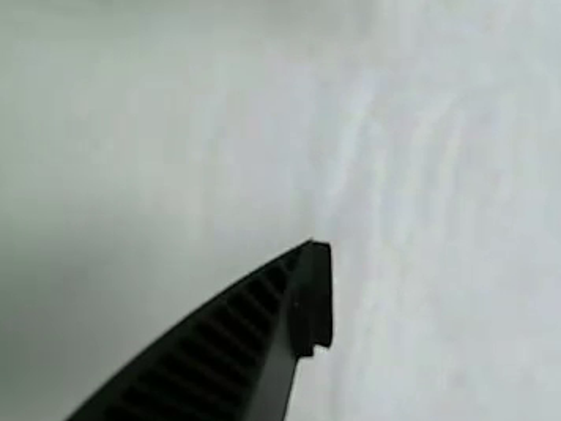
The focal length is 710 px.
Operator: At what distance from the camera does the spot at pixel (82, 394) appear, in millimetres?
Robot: 224 millimeters
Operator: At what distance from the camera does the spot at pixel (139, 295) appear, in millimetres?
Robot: 207 millimeters
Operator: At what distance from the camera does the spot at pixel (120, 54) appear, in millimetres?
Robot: 177 millimeters
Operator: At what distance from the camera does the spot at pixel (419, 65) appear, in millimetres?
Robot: 169 millimeters
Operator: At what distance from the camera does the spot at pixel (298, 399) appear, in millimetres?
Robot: 216 millimeters
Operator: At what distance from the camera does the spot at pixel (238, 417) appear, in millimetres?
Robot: 94 millimeters
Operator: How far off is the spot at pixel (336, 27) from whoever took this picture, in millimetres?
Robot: 167 millimeters
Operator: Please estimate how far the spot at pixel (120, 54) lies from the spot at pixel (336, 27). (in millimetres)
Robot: 53 millimeters
